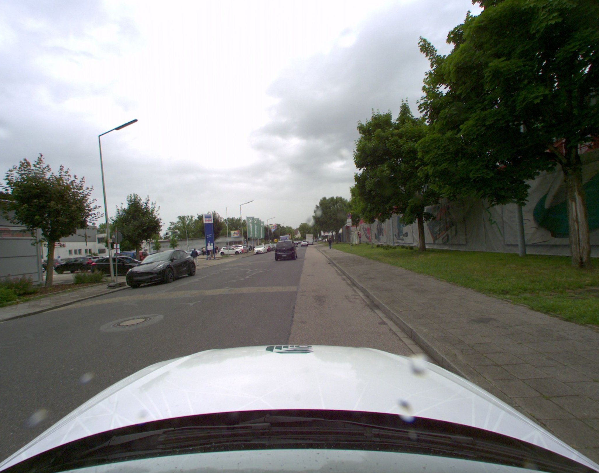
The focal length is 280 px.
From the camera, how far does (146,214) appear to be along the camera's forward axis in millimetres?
23931

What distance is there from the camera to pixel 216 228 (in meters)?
41.3

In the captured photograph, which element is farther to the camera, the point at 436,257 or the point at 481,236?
the point at 481,236

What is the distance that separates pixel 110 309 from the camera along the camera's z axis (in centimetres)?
743

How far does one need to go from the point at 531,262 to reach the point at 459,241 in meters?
8.61

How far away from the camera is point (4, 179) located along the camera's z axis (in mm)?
12259

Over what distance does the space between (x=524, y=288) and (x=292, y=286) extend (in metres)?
5.91

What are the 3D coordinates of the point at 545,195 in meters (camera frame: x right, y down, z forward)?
(9.16, -1.52, 11.05)

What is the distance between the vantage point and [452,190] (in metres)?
9.21

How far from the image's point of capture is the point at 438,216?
1972 cm

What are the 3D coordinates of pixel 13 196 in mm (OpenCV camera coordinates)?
(-13042, -1795, 12149)

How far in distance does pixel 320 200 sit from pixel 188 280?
51967mm

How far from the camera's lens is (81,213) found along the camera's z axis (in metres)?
14.4

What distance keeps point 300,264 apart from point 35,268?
16028mm

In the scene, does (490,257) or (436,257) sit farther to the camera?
(436,257)

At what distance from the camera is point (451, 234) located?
18214mm

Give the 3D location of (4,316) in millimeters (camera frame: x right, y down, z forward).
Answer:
(-9201, 2454, 8275)

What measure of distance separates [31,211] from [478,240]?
74.5ft

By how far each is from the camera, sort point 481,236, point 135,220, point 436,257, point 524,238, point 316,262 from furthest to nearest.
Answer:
1. point 135,220
2. point 316,262
3. point 481,236
4. point 436,257
5. point 524,238

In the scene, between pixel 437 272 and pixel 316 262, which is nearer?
pixel 437 272

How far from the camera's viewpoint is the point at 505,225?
1341 centimetres

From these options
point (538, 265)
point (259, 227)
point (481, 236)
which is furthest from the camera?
point (259, 227)

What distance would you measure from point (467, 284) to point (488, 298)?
1251mm
